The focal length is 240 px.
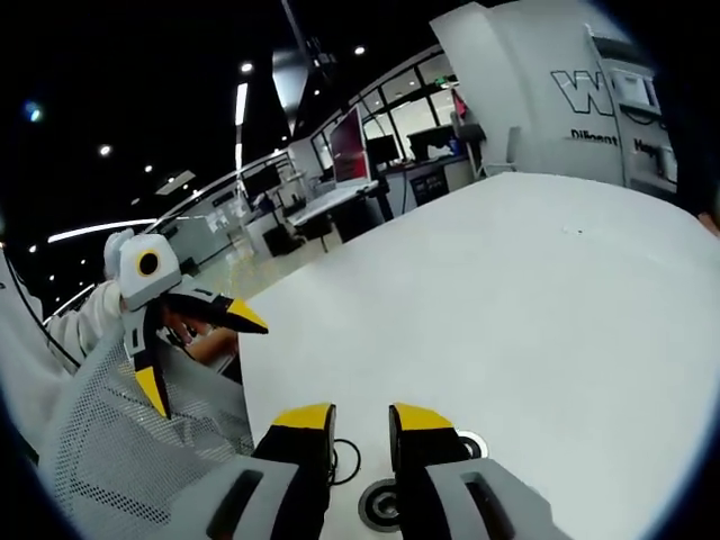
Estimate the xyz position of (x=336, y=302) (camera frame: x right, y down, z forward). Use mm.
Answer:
(-41, 23, 374)

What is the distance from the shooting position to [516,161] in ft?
5.094

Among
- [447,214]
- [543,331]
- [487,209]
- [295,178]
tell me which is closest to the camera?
[543,331]

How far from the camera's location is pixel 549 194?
49.0 cm

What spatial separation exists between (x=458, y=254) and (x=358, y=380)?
0.266m

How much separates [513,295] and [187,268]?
5.147 m

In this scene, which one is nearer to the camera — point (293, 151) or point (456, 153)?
point (456, 153)

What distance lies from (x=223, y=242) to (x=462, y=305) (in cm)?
487.4

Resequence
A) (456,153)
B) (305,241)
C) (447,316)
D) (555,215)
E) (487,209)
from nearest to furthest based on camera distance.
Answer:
(447,316) < (555,215) < (487,209) < (456,153) < (305,241)

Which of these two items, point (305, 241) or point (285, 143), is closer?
point (305, 241)

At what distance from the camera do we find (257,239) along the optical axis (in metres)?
3.187

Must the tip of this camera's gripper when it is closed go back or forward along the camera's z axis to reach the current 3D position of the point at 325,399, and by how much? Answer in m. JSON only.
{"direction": "forward", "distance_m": 0.094}

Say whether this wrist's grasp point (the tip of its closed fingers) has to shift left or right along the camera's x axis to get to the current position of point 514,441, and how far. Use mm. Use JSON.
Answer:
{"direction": "right", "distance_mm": 107}

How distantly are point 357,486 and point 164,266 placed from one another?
0.889ft

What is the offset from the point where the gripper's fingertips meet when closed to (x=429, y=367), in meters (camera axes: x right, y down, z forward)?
(0.060, 0.015, 0.088)

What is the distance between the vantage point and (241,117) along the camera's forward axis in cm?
228.8

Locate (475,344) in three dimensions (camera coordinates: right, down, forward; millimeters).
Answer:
(113, 58, 215)

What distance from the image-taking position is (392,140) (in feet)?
7.683

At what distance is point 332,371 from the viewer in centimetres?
25.0

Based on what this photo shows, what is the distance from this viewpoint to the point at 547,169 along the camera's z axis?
1316 millimetres

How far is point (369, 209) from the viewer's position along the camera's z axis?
2.144m

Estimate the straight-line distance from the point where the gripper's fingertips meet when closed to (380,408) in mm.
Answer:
82

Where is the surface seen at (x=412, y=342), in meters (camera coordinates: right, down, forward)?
(0.053, 0.060, 0.249)

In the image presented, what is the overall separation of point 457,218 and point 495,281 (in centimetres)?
28.1

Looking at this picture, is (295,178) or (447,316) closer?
(447,316)

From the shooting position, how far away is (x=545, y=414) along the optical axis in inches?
4.90

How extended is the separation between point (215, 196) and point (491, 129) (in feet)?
15.487
